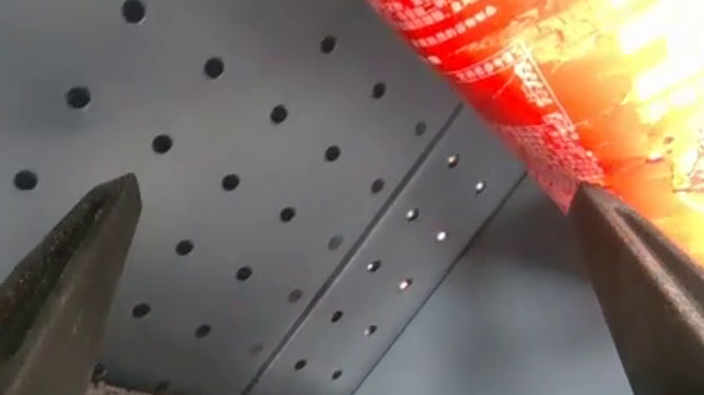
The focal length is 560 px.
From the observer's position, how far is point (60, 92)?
12.8cm

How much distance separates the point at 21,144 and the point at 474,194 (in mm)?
157

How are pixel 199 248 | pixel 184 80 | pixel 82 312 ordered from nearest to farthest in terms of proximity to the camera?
pixel 82 312 < pixel 184 80 < pixel 199 248

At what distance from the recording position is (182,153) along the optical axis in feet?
0.495

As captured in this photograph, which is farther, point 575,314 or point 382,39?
point 575,314

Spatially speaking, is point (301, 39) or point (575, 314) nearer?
point (301, 39)

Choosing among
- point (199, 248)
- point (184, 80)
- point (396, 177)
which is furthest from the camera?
point (396, 177)

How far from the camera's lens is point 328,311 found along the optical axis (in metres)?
0.208

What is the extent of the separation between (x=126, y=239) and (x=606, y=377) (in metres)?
0.161

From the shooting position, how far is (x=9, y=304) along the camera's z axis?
0.081 meters

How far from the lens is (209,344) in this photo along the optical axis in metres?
0.185

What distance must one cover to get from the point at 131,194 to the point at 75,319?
3.5cm

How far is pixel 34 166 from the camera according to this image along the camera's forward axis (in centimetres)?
13.1

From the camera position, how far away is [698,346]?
0.086 m

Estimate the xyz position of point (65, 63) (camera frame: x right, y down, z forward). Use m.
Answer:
(-0.066, -0.031, 0.126)

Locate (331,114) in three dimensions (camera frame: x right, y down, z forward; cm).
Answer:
(-0.7, -2.5, 17.2)

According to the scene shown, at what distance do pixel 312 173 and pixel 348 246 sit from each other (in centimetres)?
3.5

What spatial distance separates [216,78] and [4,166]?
5.6 cm

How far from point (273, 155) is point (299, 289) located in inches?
2.10

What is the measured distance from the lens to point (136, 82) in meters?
0.136

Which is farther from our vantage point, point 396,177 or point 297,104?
point 396,177

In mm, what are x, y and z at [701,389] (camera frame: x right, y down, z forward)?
(51, 28, 85)

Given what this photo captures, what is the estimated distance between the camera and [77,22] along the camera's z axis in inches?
4.88
